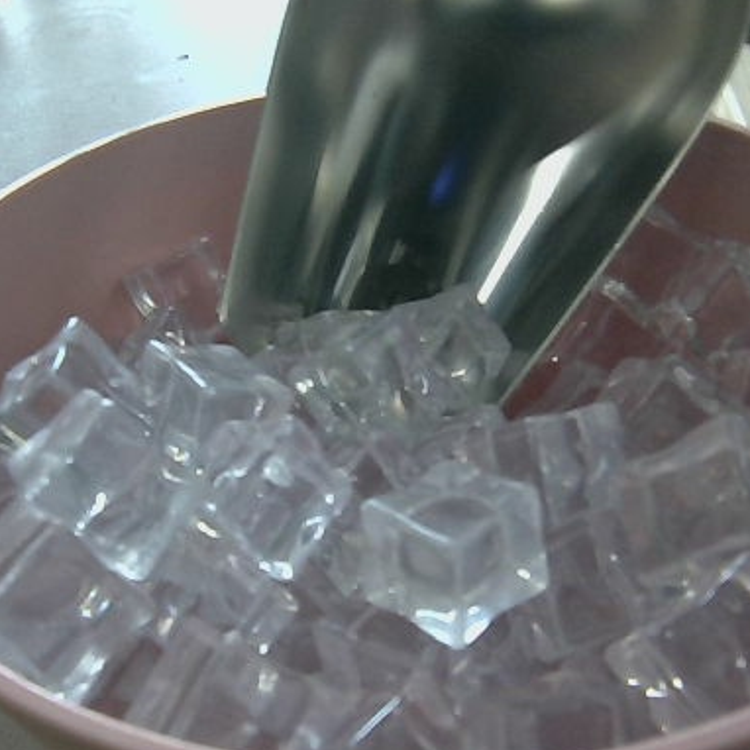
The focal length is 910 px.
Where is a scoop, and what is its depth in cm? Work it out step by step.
Position in the image: (468, 152)
Edge pixels: (258, 133), (663, 184)
Size in the image = √((663 - 258)² + (184 - 133)²) = 408 px
True size ≈ 9.0 cm
Depth = focal length · true size / size in the image = 910 · 9.0 / 408 = 20.1 cm
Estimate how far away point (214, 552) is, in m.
0.163
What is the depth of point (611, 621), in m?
0.151
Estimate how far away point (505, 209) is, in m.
0.192
